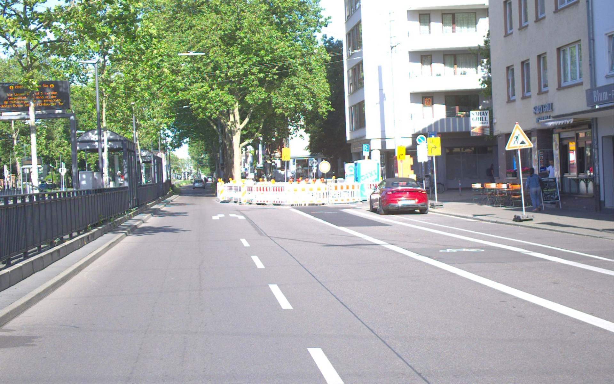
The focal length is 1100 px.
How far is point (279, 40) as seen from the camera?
77543mm

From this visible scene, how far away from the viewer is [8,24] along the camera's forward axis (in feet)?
59.2

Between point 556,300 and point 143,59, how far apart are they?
22.8m

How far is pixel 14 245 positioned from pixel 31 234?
1350 millimetres

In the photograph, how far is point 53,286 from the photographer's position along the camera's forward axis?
48.5 ft

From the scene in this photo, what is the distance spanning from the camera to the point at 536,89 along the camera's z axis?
4303 centimetres

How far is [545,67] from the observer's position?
41.1 meters

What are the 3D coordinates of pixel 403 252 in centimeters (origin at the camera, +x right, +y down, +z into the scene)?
(203, 132, 2258)

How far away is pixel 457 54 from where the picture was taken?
73740 mm

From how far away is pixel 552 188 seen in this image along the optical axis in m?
37.9

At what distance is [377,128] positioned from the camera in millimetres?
73395

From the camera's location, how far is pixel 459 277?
670 inches

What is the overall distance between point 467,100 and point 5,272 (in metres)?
61.9

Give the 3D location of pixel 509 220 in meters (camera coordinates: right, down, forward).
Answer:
(6.68, 1.04, 35.72)

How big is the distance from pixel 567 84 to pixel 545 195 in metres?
4.10

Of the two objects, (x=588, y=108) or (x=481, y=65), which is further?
(x=481, y=65)

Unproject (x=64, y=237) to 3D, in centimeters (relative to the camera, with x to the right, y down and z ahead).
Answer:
(-436, 90, 1984)

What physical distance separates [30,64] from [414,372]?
13486 mm

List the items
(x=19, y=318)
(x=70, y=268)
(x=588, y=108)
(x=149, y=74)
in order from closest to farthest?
(x=19, y=318) → (x=70, y=268) → (x=149, y=74) → (x=588, y=108)

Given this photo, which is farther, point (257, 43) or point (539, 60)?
point (257, 43)

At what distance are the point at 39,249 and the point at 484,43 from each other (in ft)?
190

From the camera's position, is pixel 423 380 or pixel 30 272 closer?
pixel 423 380

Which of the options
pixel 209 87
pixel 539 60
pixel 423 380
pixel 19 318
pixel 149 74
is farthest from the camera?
pixel 209 87
